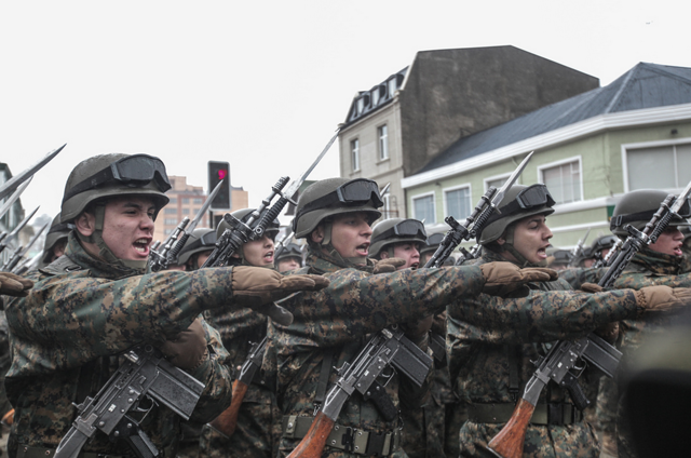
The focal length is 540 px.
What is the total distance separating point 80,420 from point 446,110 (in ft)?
93.7

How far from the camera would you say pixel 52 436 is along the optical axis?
2.64 metres

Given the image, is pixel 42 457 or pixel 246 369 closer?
pixel 42 457

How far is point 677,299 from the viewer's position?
3.41 meters

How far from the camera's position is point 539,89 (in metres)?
30.9

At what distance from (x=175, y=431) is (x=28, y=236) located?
3283cm

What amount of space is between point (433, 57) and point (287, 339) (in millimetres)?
27533

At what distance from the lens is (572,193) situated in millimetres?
19484

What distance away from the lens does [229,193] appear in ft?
29.4

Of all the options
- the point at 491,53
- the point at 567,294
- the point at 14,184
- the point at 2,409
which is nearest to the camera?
the point at 14,184

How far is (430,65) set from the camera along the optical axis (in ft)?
94.1

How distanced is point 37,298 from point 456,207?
76.4 ft

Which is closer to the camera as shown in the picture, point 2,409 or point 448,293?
point 448,293

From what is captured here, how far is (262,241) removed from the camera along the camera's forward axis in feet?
17.7

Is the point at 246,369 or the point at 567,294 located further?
the point at 246,369

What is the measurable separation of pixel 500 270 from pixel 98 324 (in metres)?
2.01

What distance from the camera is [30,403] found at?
268 cm

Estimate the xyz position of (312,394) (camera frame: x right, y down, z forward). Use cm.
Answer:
(-21, 106, 347)

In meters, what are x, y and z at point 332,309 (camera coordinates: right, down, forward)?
(-0.08, 0.50, 3.34)

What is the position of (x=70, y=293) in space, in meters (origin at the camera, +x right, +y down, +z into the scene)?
(-1.21, 0.28, 2.38)

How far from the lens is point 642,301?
3.44m

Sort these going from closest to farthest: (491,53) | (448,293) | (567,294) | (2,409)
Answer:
(448,293)
(567,294)
(2,409)
(491,53)

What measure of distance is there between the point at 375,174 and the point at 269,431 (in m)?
25.3
